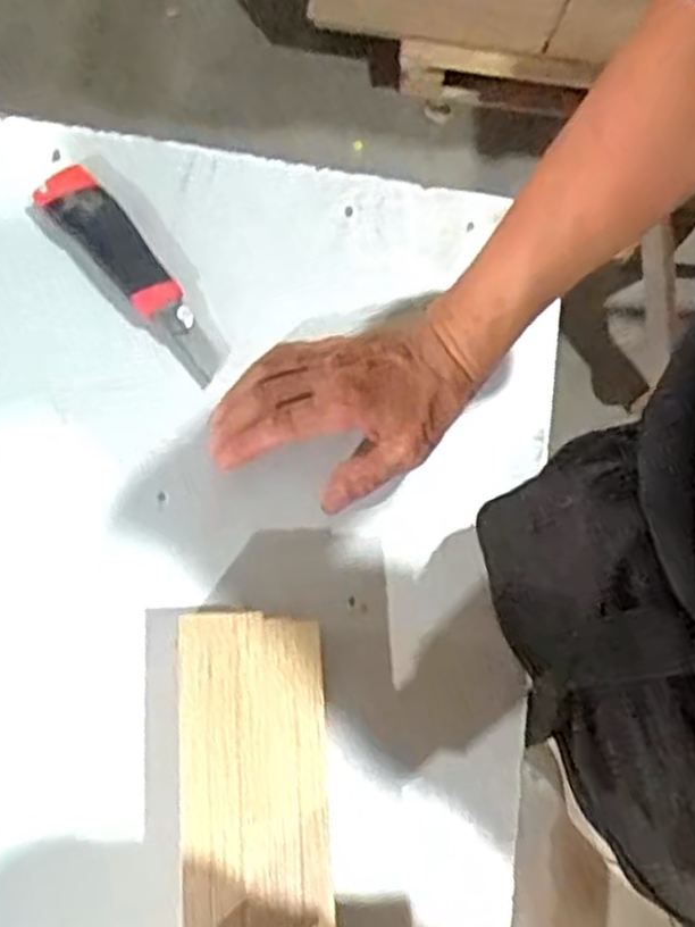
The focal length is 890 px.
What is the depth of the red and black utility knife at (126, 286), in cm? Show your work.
Edge pixels: (44, 179), (220, 367)
True span across the view ≈ 17.0 cm
Span in the image = √((220 − 44)² + (367 − 179)²) = 258 px
Distance from the camera = focal length × true span / span in the image = 890 × 17.0 / 258 = 58.6 cm
